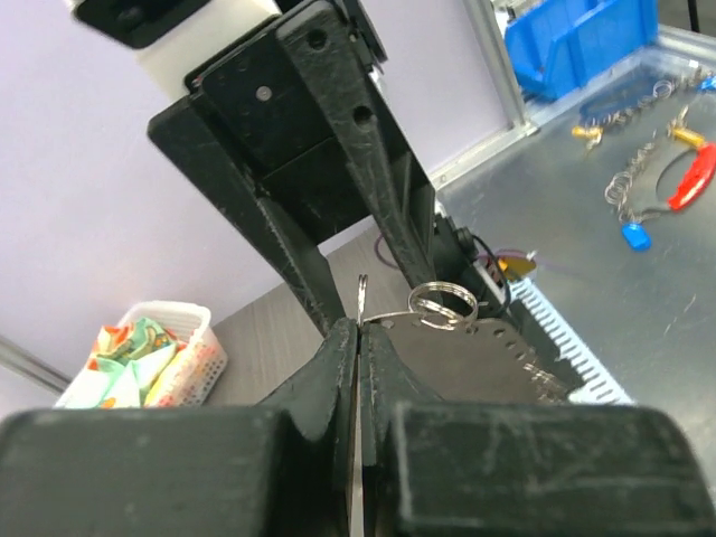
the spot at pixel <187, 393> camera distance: 30.0 inches
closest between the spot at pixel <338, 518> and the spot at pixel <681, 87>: The spot at pixel <338, 518>
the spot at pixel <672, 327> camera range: 19.6 inches
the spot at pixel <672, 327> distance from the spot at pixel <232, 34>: 20.2 inches
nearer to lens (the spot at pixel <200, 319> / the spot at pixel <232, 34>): The spot at pixel <232, 34>
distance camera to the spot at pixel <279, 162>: 8.6 inches
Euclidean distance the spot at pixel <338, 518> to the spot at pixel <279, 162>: 6.8 inches
